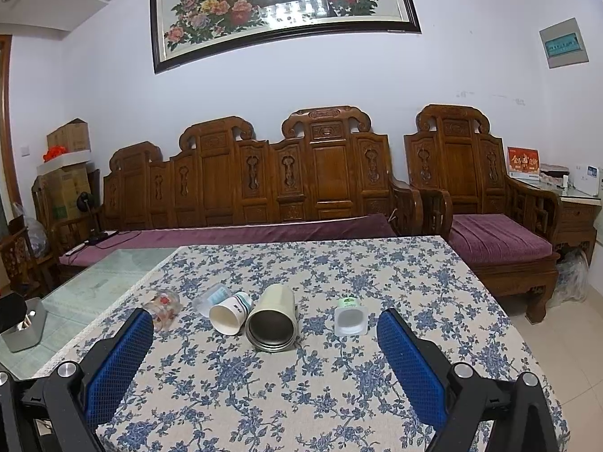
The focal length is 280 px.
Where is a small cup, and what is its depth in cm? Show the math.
Location: (227, 316)
Endpoints: (224, 300), (240, 327)
Size in pixels = √((240 − 224)² + (327 − 300)²) = 31 px
Actual size ≈ 6.3 cm
Depth = focal length × actual size ÷ size in pixels = 280 × 6.3 ÷ 31 = 56.9 cm
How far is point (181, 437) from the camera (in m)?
0.304
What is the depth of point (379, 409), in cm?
31.1
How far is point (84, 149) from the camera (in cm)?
194.9
